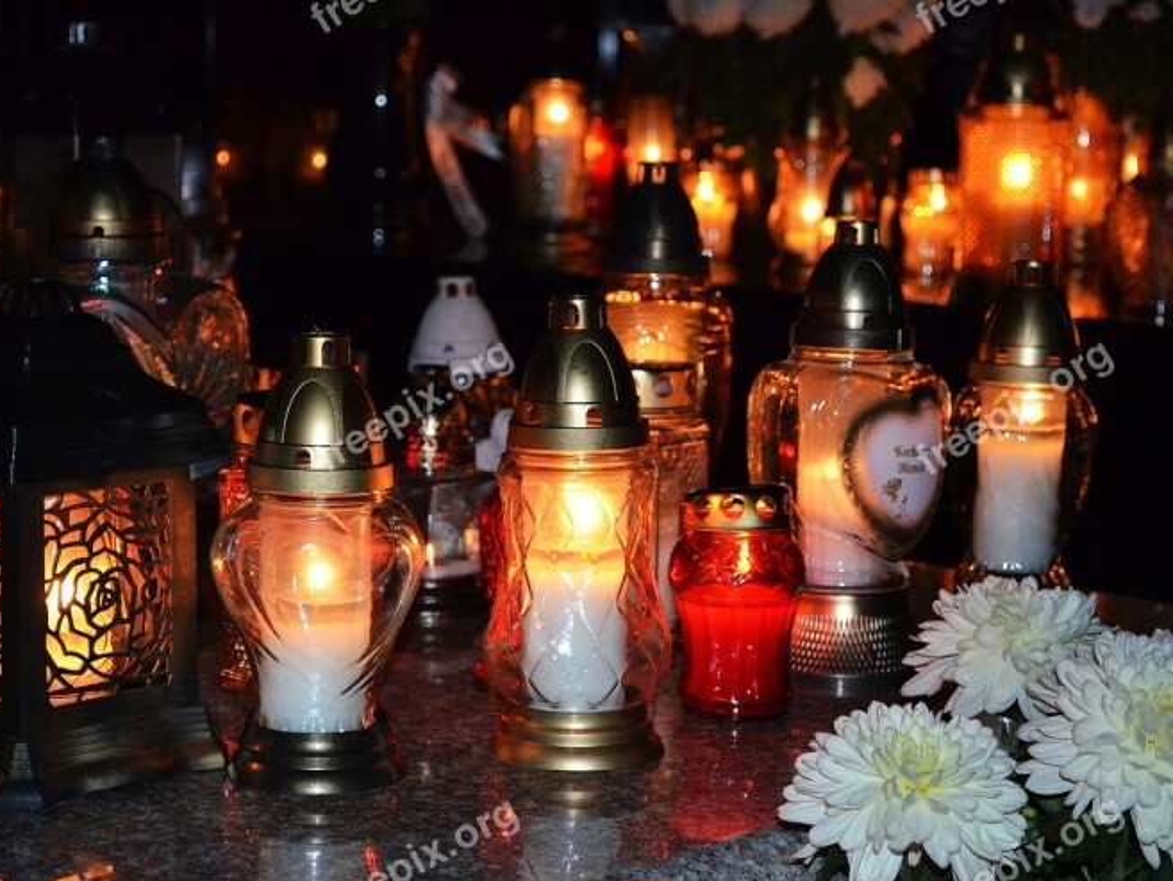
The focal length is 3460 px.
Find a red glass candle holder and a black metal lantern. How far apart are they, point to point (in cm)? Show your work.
Red glass candle holder: at (736, 599), depth ≈ 192.7 cm
Black metal lantern: at (41, 563), depth ≈ 177.4 cm
Offset across the image ≈ 36.9 cm
Depth offset = 192.7 − 177.4 = 15.3 cm
Total distance = √(offset across the image² + depth offset²) = √(36.9² + 15.3²) = 39.9 cm
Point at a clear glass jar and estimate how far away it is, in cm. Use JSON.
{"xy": [577, 583], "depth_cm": 184.3}
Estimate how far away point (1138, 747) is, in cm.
158.6
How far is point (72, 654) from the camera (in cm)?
180.2
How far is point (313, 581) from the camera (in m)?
1.782
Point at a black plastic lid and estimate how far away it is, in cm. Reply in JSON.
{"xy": [40, 404], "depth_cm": 178.2}
